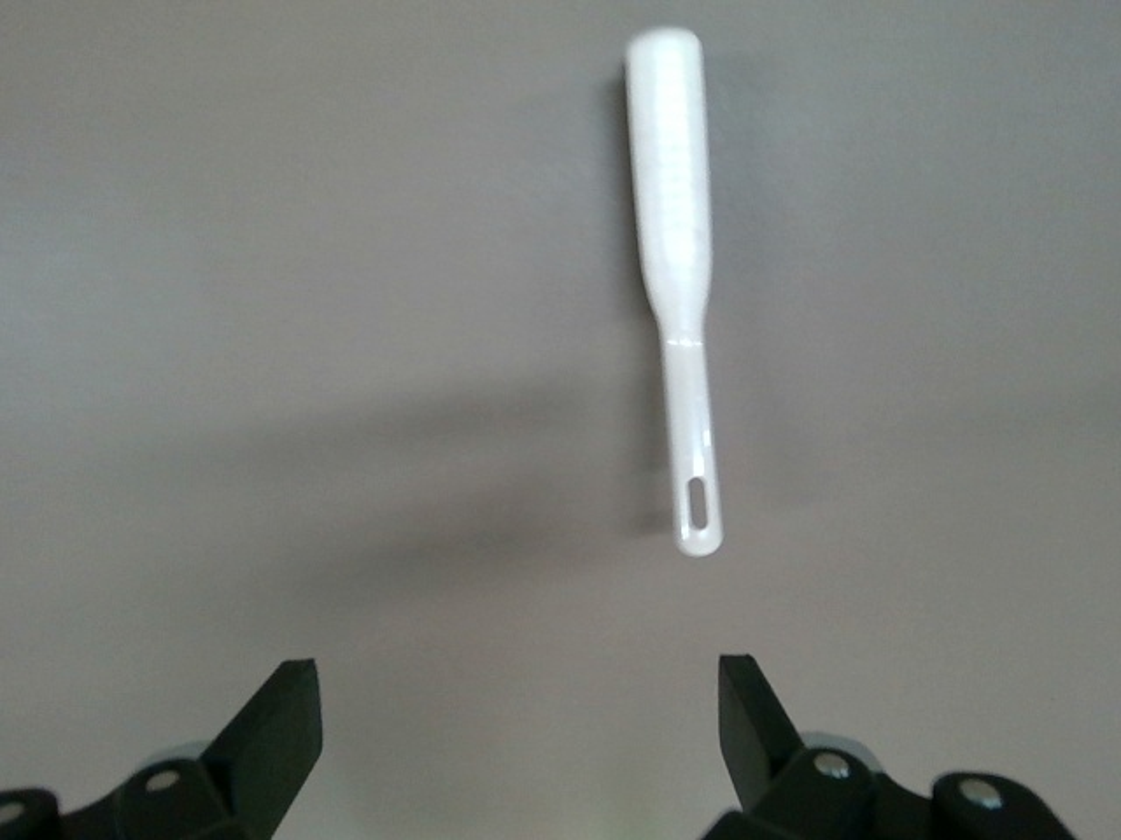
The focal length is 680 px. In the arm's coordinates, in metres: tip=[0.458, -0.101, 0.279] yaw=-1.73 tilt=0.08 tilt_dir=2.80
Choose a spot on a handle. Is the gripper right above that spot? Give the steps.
Handle: at (697, 520)
Where the gripper would land: (550, 429)
Error right in the image ≈ 0.087 m
Error up in the image ≈ -0.044 m
Image right, in the arm's axes = (cos(yaw), sin(yaw)) = (cos(-1.73), sin(-1.73)) = (-0.159, -0.987)
Image up, in the arm's axes = (-sin(yaw), cos(yaw)) = (0.987, -0.159)
Move = error right × image right + error up × image up = 0.087 × (-0.159, -0.987) + (-0.044) × (0.987, -0.159) = (-0.057, -0.079) m
Goal = tip + move = (0.458, -0.101) + (-0.057, -0.079) = (0.401, -0.180) m
Distance to move = √((-0.057)² + (-0.079)²) = 0.097 m
Lined up (within 0.02 m)? 0.097 ≥ 0.02, so no
